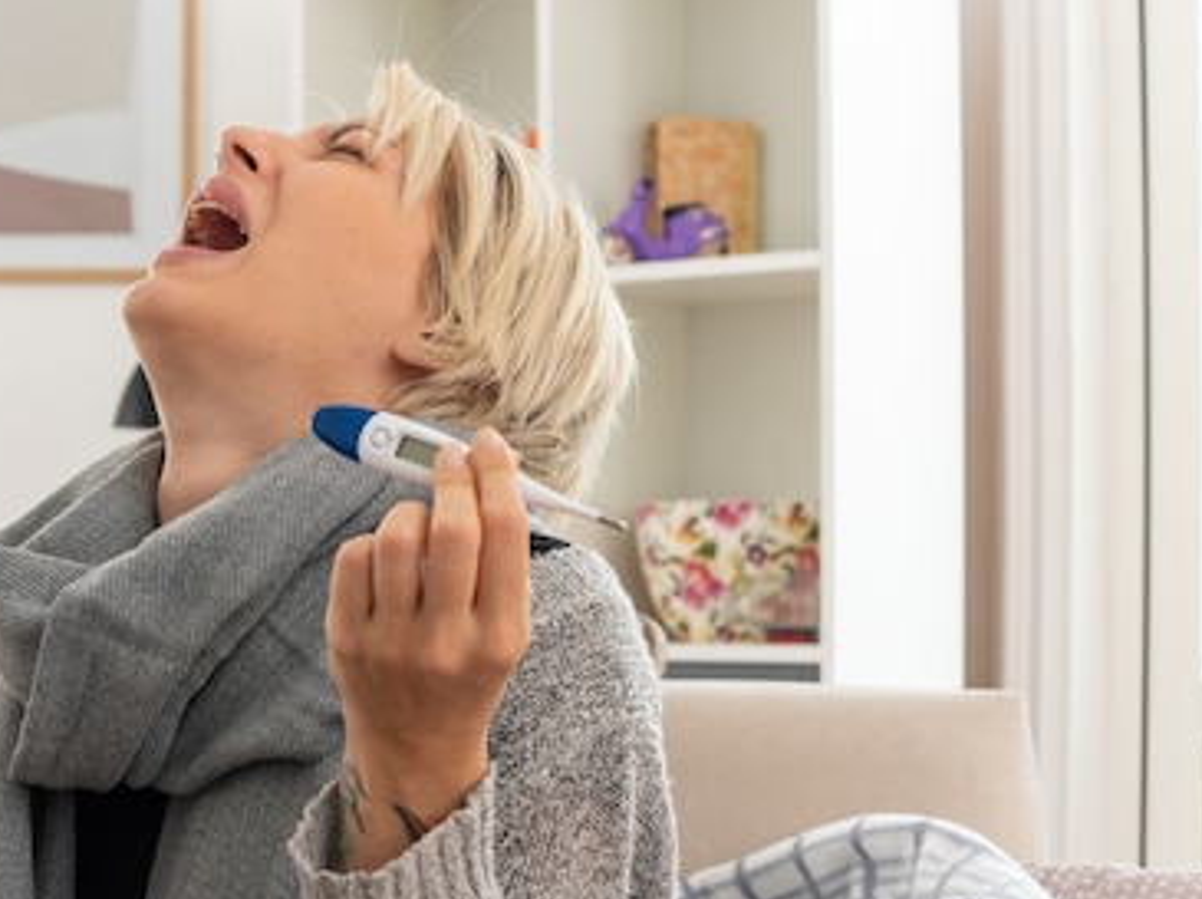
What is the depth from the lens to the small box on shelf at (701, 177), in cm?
369.7
